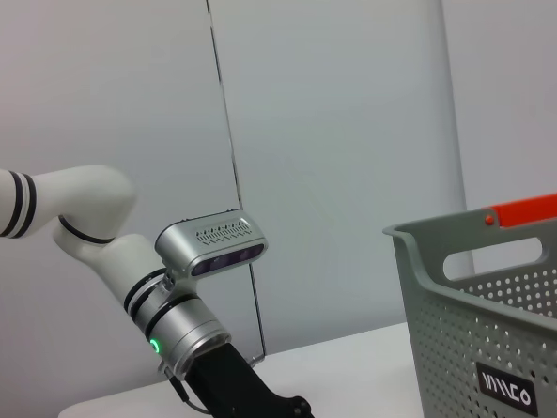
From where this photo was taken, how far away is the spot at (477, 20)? 80.6 centimeters, roughly.
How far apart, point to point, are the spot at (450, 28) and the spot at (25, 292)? It's about 72.0 centimeters.
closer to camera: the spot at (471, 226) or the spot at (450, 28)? I'd say the spot at (471, 226).
